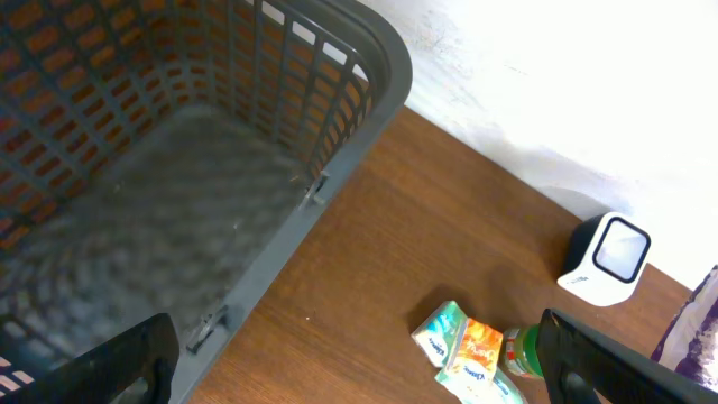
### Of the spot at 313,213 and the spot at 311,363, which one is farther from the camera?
Probably the spot at 311,363.

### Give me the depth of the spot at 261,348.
44.6 cm or so.

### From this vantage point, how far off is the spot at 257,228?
About 47.0 cm from the camera.

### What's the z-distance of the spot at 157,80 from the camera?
Its depth is about 43.6 cm.

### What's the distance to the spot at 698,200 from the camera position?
Somewhere near 50.1 cm.

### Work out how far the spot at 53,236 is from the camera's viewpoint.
40.7 cm.

